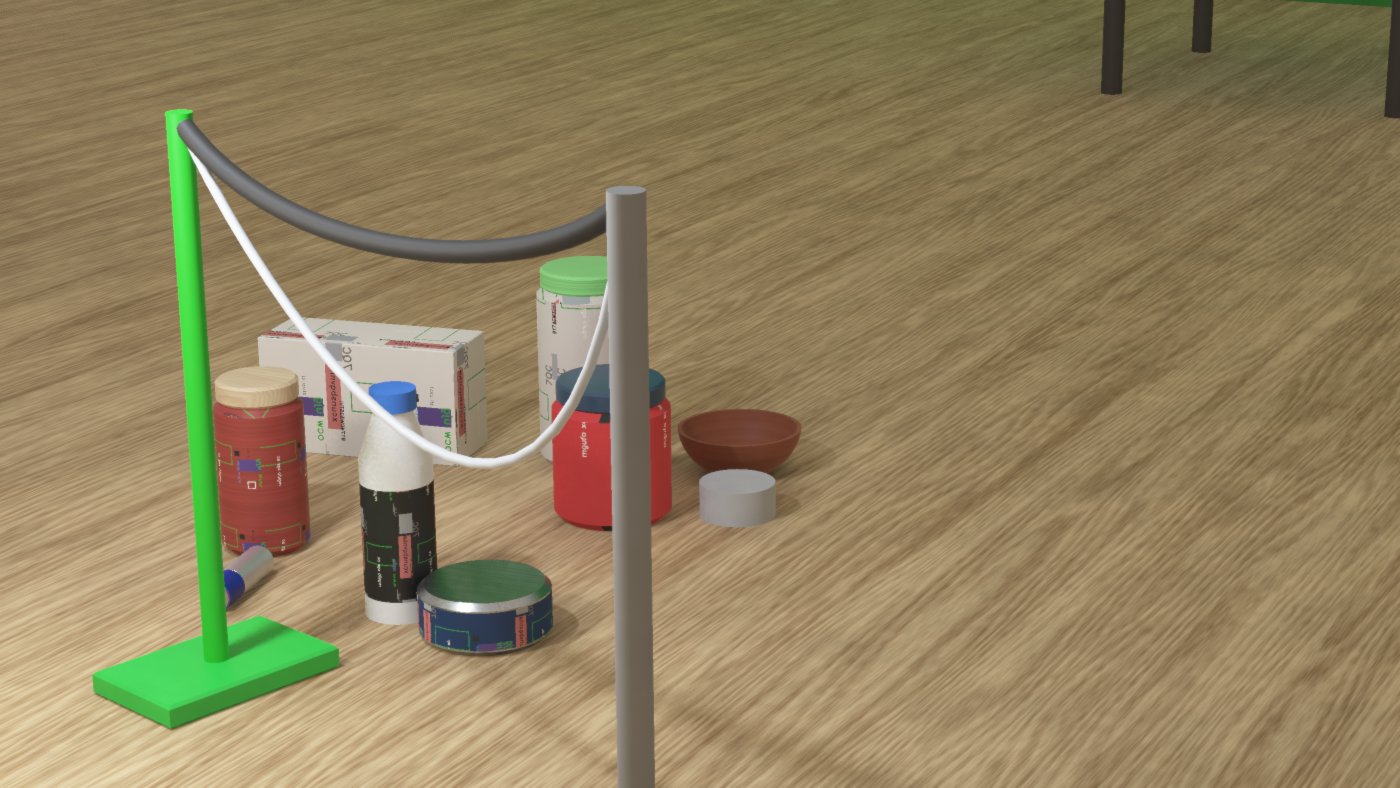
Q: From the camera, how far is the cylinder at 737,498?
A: about 1.79 meters
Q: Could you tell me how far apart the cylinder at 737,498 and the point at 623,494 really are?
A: about 0.55 meters
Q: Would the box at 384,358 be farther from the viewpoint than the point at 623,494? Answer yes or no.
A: yes
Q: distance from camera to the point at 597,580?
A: about 1.70 meters
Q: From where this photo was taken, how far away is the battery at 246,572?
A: about 1.68 meters
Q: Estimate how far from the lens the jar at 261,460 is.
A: about 1.72 meters
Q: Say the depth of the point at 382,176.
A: about 2.95 meters
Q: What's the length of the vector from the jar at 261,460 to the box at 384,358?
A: about 0.22 meters
